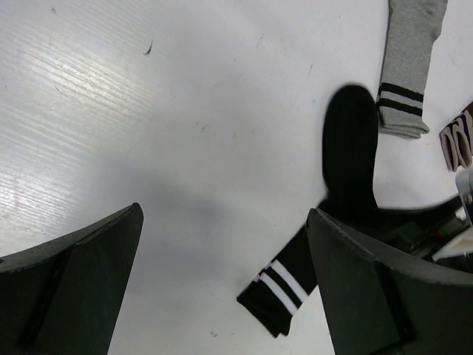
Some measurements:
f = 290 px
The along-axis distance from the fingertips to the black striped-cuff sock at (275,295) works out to 2.6cm.
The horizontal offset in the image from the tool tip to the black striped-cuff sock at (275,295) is 5.1cm right.
